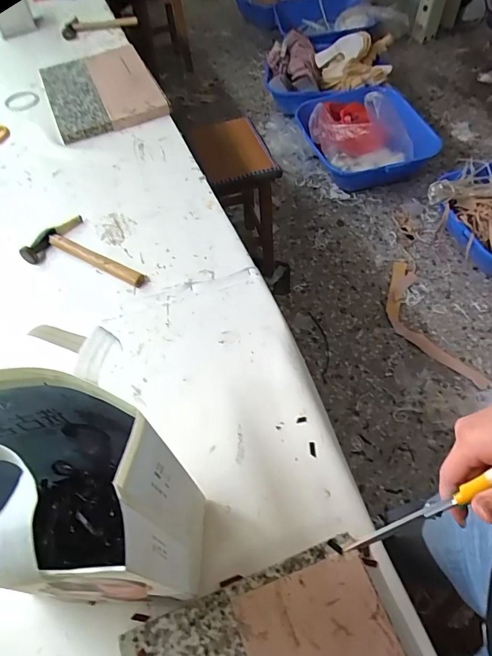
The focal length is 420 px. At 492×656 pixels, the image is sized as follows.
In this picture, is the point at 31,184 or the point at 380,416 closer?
the point at 31,184

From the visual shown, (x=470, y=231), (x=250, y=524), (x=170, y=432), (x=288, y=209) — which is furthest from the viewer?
(x=288, y=209)

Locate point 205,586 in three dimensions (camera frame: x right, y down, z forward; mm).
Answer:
(-47, 301, 487)

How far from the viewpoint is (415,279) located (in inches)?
62.80

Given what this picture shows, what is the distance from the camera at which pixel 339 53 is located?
2123 millimetres

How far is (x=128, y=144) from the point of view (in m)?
1.052

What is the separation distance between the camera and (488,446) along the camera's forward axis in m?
0.320

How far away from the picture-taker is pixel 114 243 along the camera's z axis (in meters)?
0.828

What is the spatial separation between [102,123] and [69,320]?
24.83 inches

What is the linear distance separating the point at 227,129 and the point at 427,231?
0.900 m

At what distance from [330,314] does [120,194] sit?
0.892m

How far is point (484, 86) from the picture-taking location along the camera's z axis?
2104 mm

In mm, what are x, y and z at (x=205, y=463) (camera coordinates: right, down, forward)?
(-55, 185, 570)

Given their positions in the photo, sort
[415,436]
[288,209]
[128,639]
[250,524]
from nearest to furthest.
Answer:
1. [128,639]
2. [250,524]
3. [415,436]
4. [288,209]

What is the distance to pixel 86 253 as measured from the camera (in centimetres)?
80.1

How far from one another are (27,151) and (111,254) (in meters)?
0.486

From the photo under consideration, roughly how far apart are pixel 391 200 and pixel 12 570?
1906mm

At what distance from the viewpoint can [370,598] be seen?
0.456 meters

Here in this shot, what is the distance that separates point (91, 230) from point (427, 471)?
3.615ft

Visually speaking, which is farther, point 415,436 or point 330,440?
point 415,436

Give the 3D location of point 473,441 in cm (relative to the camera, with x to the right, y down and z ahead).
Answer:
(17.9, 8.9, 32.9)

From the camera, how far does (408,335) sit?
147.5 cm

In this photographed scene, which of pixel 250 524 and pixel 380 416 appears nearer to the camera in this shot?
pixel 250 524
